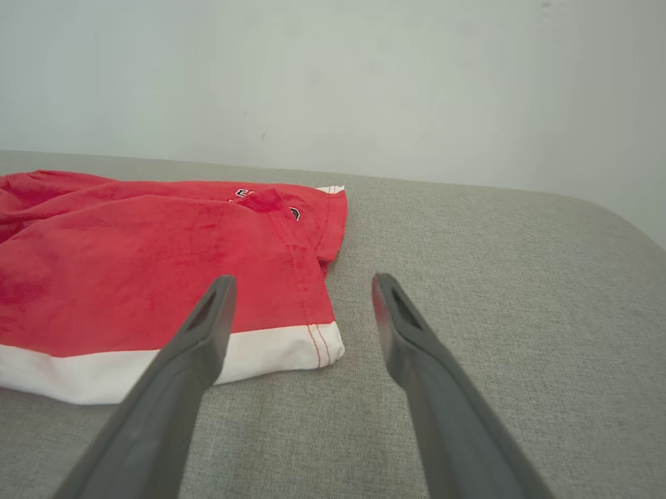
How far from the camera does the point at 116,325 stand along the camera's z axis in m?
0.171

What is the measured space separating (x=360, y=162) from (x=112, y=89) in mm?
435

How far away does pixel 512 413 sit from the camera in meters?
0.172

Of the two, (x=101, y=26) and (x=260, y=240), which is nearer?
(x=260, y=240)

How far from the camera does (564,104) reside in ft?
1.698

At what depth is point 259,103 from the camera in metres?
0.555

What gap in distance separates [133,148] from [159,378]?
2.181 feet

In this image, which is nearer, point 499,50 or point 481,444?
point 481,444

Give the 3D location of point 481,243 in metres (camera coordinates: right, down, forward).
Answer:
(0.128, -0.005, 0.298)

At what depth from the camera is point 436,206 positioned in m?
0.358

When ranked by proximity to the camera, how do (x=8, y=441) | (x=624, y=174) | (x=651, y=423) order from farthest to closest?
(x=624, y=174) → (x=651, y=423) → (x=8, y=441)

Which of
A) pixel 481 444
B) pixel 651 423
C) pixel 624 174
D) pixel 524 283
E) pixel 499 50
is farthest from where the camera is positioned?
pixel 624 174

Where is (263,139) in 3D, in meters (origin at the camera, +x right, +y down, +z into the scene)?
(-0.117, -0.186, 0.582)

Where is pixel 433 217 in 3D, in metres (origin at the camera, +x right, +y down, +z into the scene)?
(0.096, -0.031, 0.332)

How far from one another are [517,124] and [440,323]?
45.2 centimetres

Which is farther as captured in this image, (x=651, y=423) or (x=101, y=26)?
(x=101, y=26)

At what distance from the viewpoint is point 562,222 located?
0.357 meters

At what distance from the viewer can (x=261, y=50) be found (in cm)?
51.8

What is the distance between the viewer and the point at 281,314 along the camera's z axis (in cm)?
18.5

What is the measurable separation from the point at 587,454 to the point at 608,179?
557mm

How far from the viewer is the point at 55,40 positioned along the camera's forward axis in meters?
0.529

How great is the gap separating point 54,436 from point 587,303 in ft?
1.106

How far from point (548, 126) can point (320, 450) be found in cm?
57.8
